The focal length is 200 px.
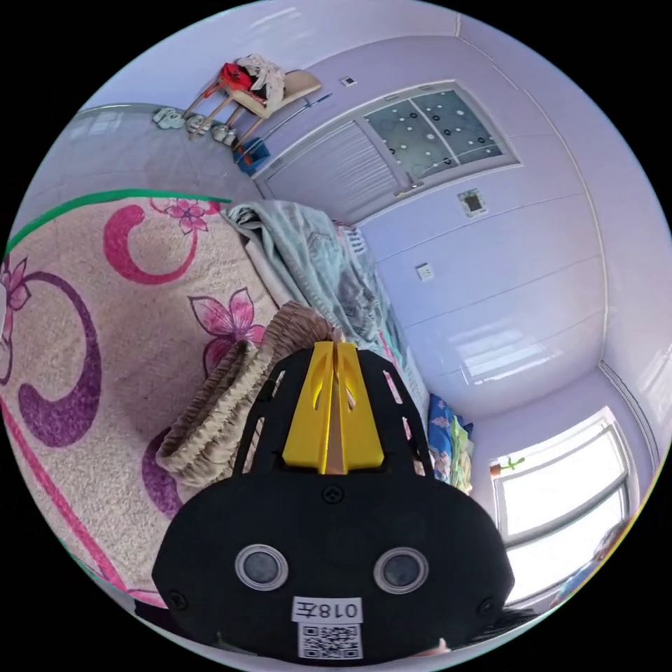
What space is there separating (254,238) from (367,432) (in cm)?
38.0

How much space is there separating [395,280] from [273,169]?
1639 mm

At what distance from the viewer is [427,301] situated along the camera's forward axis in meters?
1.66

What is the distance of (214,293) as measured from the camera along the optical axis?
25.8 cm

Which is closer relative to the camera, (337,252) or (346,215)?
(337,252)

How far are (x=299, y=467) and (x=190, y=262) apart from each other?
29.9 cm

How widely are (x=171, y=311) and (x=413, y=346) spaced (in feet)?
6.39

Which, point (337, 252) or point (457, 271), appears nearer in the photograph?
point (337, 252)

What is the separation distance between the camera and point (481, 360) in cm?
172.0

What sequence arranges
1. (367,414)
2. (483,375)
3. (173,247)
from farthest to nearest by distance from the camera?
(483,375)
(173,247)
(367,414)

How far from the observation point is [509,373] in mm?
1664

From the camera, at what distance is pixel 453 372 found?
187.1cm

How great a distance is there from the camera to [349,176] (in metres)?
1.34

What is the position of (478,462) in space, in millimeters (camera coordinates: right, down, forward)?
(1537, 1320, 1575)

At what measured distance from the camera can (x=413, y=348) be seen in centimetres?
189.3

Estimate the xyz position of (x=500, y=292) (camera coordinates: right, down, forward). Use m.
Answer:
(1.475, -0.441, 1.397)

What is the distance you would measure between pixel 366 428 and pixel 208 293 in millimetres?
287

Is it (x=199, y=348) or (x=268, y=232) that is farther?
(x=268, y=232)

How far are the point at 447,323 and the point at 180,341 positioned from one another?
1933mm

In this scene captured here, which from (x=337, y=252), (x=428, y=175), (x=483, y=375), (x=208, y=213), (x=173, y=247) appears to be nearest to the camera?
(x=173, y=247)

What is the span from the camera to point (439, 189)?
1196 millimetres

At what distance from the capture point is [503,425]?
174.2cm

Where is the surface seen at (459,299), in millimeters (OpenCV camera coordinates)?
(1097, -375, 1557)
